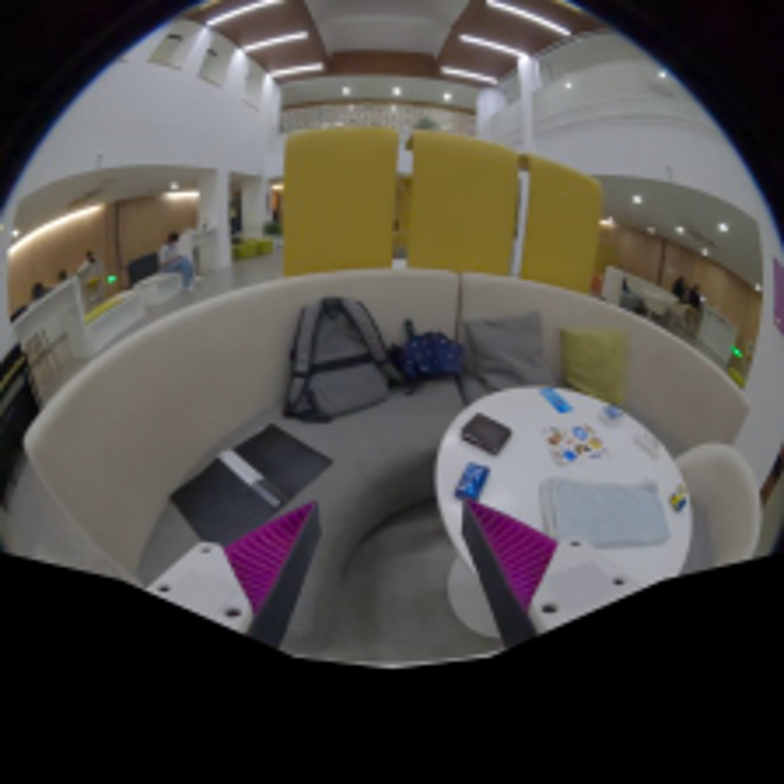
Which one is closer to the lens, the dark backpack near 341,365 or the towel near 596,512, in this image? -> The towel is the nearer one.
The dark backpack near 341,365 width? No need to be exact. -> 383 mm wide.
